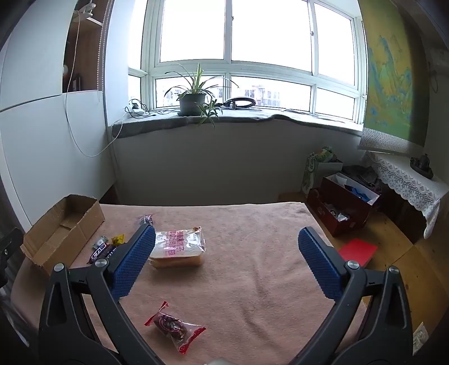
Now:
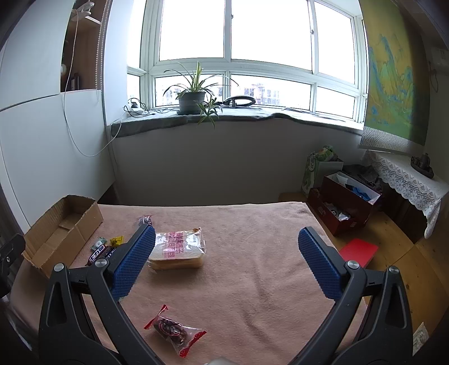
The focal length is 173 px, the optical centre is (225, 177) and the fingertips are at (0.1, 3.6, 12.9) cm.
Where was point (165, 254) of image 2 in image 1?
[166, 252]
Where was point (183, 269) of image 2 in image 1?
[183, 267]
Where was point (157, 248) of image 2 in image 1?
[158, 246]
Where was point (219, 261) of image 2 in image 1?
[218, 259]
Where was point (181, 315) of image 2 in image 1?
[181, 311]
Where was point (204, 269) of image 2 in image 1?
[204, 267]
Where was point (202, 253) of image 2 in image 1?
[202, 251]
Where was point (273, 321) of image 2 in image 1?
[271, 318]
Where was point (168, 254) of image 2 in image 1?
[168, 252]
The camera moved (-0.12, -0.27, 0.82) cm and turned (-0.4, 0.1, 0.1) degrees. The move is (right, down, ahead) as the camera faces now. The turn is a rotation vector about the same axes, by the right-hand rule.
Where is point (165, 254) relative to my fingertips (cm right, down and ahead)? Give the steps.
In image 1: (166, 252)
Lens distortion: too large to triangulate
Depth ≈ 27.1 cm
Right of the camera ≈ -10.5 cm
Down from the camera ≈ 13.6 cm
Offset = (right, down, depth) − fingertips = (-10.5, 13.6, 27.1) − (0.1, 3.6, 12.9) = (-10.6, 10.0, 14.2) cm
Between the fingers? no
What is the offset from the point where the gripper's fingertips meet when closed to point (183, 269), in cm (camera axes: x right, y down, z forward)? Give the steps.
In image 1: (183, 267)
Lens distortion: too large to triangulate
Depth ≈ 28.3 cm
Right of the camera ≈ -7.9 cm
Down from the camera ≈ 17.1 cm
Offset = (right, down, depth) − fingertips = (-7.9, 17.1, 28.3) − (0.1, 3.6, 12.9) = (-8.0, 13.5, 15.4) cm
Between the fingers? no
